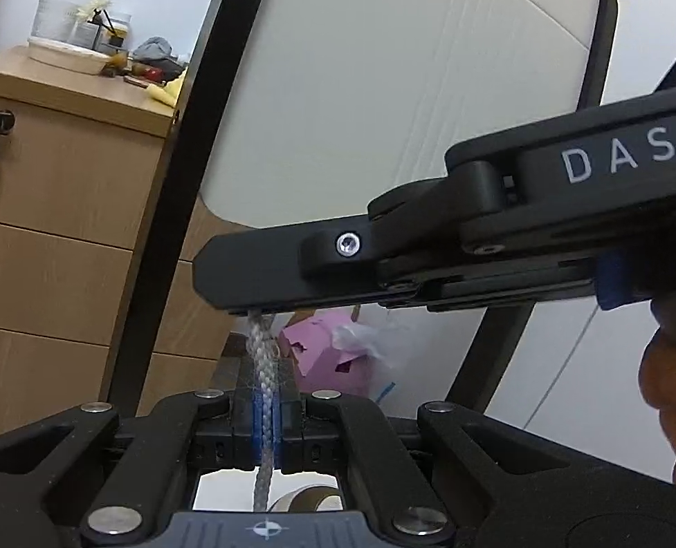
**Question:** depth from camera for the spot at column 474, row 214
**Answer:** 83 mm

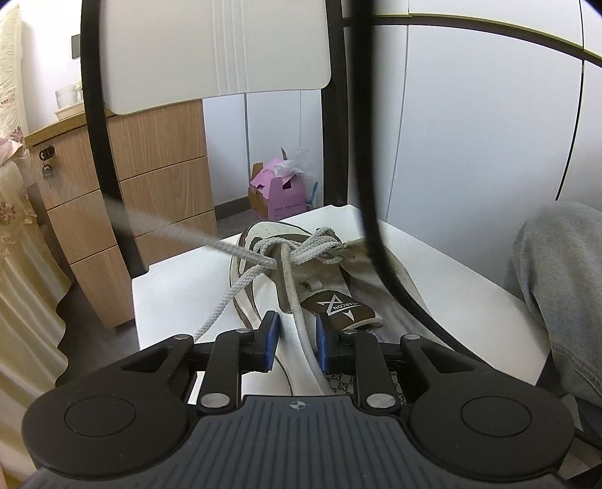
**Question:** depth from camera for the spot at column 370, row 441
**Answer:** 47 mm

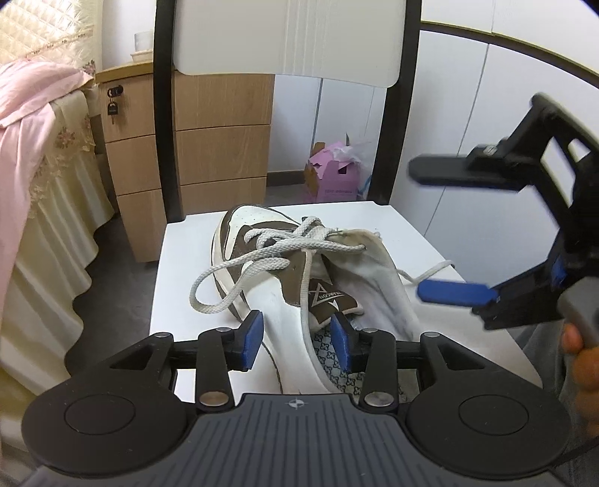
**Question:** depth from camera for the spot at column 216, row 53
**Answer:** 252 mm

